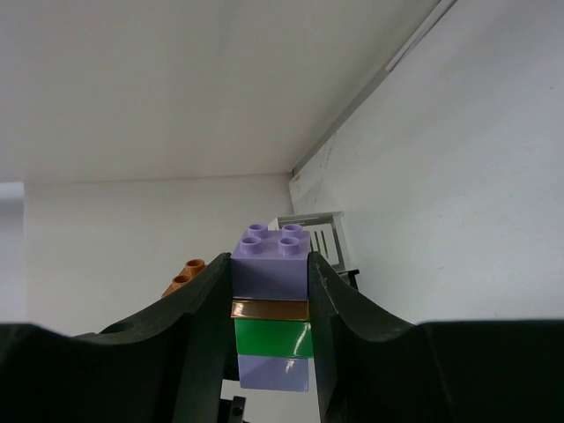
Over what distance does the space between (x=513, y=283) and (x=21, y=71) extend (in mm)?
588

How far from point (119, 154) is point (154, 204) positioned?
0.146m

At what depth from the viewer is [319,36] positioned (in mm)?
437

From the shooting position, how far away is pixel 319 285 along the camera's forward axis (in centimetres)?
10.5

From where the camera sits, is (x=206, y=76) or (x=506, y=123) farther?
(x=206, y=76)

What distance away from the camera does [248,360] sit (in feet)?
0.511

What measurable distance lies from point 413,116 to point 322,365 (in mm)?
424

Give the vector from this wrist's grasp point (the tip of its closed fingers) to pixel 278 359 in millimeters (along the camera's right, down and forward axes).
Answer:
(3, 45, 4)

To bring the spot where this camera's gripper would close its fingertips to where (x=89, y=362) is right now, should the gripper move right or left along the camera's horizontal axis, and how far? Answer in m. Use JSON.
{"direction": "left", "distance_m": 0.020}

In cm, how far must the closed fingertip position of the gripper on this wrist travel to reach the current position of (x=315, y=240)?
45.8

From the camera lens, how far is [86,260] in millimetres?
665

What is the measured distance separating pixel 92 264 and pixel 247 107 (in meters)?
0.425

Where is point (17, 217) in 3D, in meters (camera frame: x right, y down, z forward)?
(-0.519, 0.006, 0.670)

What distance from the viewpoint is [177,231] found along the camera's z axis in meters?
0.740

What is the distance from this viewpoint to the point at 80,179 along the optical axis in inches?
26.99

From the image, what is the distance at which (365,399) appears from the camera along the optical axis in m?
0.057

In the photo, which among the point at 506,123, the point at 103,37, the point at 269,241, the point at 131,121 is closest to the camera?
the point at 269,241

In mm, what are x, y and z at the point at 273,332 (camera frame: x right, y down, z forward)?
(-4, 50, 148)

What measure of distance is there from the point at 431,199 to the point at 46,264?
0.668 meters

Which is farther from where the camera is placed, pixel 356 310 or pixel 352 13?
pixel 352 13

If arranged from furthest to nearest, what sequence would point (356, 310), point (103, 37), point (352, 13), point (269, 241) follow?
point (352, 13) → point (103, 37) → point (269, 241) → point (356, 310)

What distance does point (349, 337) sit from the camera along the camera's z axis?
61mm

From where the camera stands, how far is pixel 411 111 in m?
0.453

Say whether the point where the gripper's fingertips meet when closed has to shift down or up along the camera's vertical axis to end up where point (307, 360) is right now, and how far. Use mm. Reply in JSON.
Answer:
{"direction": "down", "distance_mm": 45}

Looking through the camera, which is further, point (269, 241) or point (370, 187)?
point (370, 187)

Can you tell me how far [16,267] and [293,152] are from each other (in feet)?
1.917

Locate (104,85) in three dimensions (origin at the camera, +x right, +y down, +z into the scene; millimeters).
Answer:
(-233, -166, 447)
